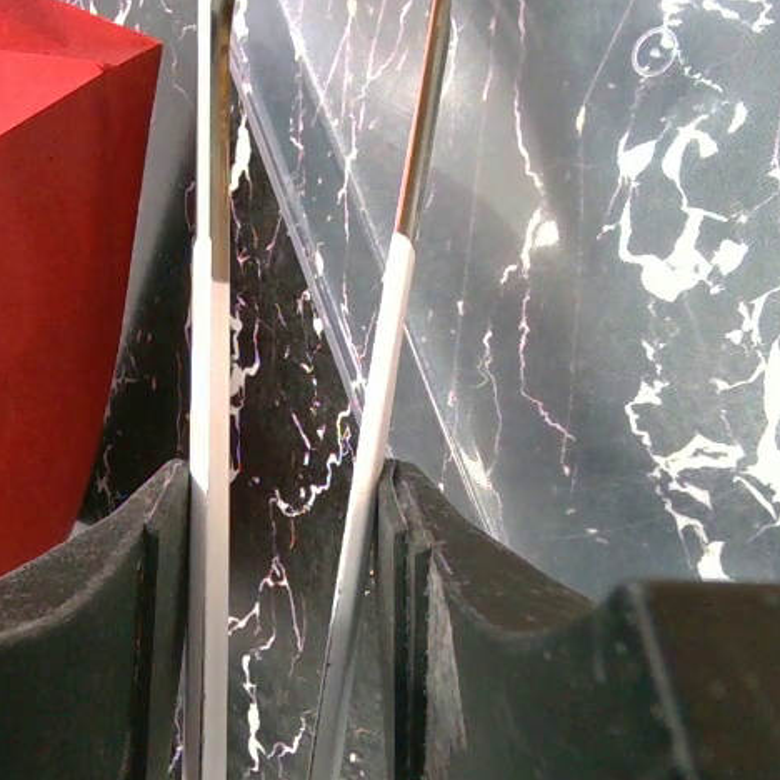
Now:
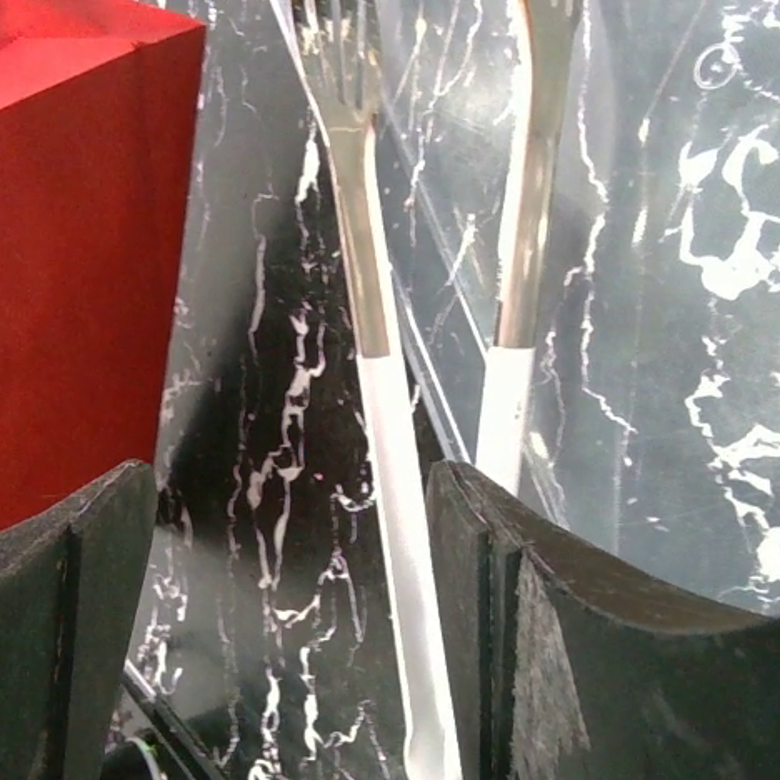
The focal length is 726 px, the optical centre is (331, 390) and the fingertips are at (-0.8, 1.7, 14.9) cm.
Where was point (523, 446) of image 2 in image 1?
[459, 451]
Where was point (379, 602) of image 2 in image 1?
[317, 610]
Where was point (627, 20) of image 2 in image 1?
[563, 0]
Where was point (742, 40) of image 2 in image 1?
[681, 24]
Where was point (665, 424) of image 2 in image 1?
[603, 431]
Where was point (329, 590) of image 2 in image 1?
[268, 597]
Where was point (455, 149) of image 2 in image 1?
[388, 136]
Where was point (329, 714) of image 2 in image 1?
[271, 723]
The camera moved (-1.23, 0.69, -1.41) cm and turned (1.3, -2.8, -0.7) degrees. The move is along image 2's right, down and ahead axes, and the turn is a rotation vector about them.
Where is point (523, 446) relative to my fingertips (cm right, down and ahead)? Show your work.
In image 1: (459, 451)
Lens distortion: small
With the camera's turn undone = (459, 451) rotated by (-1.3, 2.8, 0.7) degrees = (495, 470)
Disparity in x = 495 - 523 = -28 px
Pixels from centre = 495 - 331 = 164 px
Depth = (focal length * move right - pixels from centre * move ahead) / disparity = (726 * (-1.23) - 164 * (-1.41)) / (-28) = (-892.98 - (-231.24)) / (-28) = -661.74 / (-28) = 23.6 cm
Right of the camera = (x - centre x) * depth / focal length = (523 - 331) * 23.6 / 726 = 6.2 cm
Down from the camera = (y - centre y) * depth / focal length = (446 - 390) * 23.6 / 726 = 1.8 cm
From the fingertips = (right, down, depth) - fingertips = (6.2, 1.8, 23.6) - (-0.8, 1.7, 14.9) = (7.0, 0.1, 8.7) cm
Would the fingertips close on that exact spot? no
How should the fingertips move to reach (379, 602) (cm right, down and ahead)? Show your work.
In image 1: (317, 610)
Lens distortion: small
With the camera's turn undone = (317, 610) rotated by (-1.3, 2.8, 0.7) degrees = (350, 628)
Disparity in x = 350 - 379 = -29 px
Pixels from centre = 350 - 331 = 19 px
Depth = (focal length * move right - pixels from centre * move ahead) / disparity = (726 * (-1.23) - 19 * (-1.41)) / (-29) = (-892.98 - (-26.79)) / (-29) = -866.19 / (-29) = 29.9 cm
Right of the camera = (x - centre x) * depth / focal length = (379 - 331) * 29.9 / 726 = 2.0 cm
Down from the camera = (y - centre y) * depth / focal length = (602 - 390) * 29.9 / 726 = 8.7 cm
From the fingertips = (right, down, depth) - fingertips = (2.0, 8.7, 29.9) - (-0.8, 1.7, 14.9) = (2.8, 7.0, 15.0) cm
Would the fingertips close on that exact spot? no
